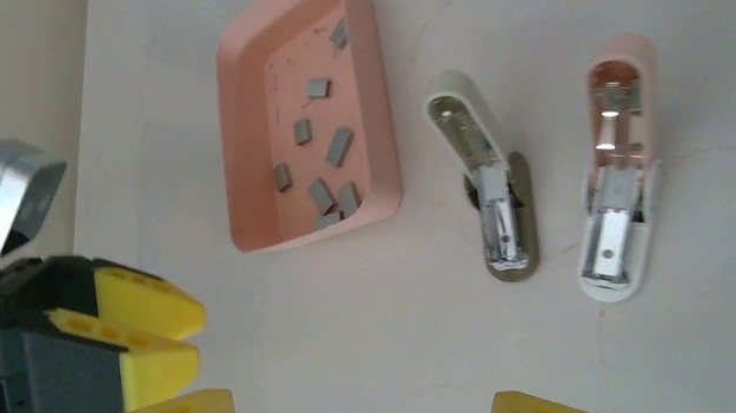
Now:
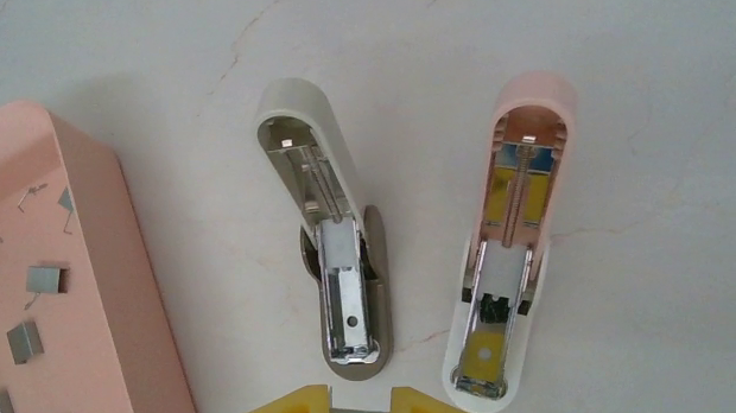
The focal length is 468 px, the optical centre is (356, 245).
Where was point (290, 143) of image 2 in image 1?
[450, 113]
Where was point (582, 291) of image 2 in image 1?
[700, 201]
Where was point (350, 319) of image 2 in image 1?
[504, 237]
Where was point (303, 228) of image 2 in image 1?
[464, 173]
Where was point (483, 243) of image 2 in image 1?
[601, 168]
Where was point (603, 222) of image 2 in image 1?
[720, 142]
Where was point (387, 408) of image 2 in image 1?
[537, 303]
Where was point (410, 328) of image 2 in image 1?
[552, 242]
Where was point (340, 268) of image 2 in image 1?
[494, 200]
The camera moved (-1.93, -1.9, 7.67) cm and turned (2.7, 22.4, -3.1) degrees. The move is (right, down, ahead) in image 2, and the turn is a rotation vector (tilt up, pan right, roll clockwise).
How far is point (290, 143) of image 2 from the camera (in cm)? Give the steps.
Match in image 1: (450, 113)
Lens distortion: small
With the camera's turn undone = (450, 113) rotated by (-2.7, -22.4, 3.1) degrees = (271, 137)
Shift in x = 271 - 290 = -19 px
Pixels from centre = 271 - 356 = -85 px
Depth = (focal length · move right - pixels from centre · move ahead) / shift = (468 · (-1.93) - (-85) · 7.67) / (-19) = (-903.24 - (-651.95)) / (-19) = -251.29 / (-19) = 13.2 cm
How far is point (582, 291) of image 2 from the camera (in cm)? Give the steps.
Match in image 1: (700, 201)
Lens distortion: small
With the camera's turn undone = (700, 201) rotated by (-2.7, -22.4, 3.1) degrees = (473, 240)
Shift in x = 473 - 582 = -109 px
Pixels from centre = 473 - 356 = 117 px
Depth = (focal length · move right - pixels from centre · move ahead) / shift = (468 · (-1.93) - 117 · 7.67) / (-109) = (-903.24 - 897.39) / (-109) = -1800.63 / (-109) = 16.5 cm
